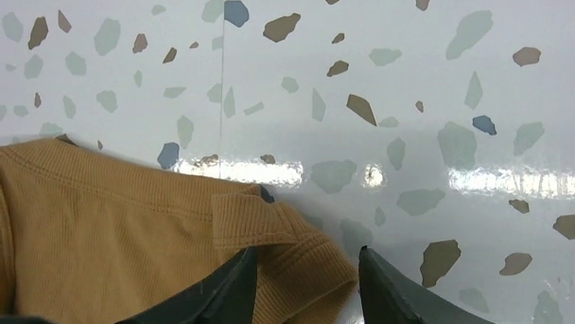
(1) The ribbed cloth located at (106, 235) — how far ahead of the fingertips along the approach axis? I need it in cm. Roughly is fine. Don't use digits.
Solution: four centimetres
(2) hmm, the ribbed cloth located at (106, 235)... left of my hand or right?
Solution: left
